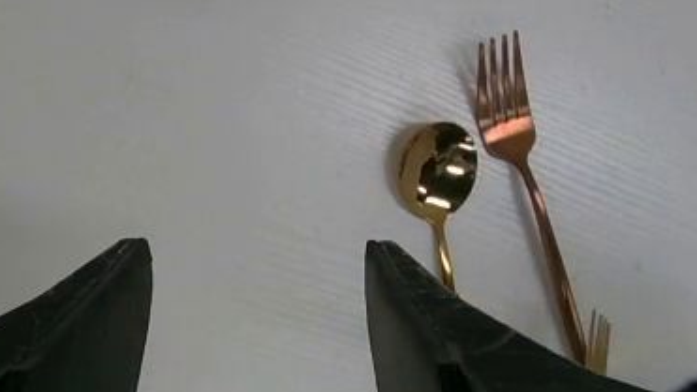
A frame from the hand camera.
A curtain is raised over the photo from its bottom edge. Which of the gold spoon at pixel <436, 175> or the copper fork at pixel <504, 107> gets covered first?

the gold spoon

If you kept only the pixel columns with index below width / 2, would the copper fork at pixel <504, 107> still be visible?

no

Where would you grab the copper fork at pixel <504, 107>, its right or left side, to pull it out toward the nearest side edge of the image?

right

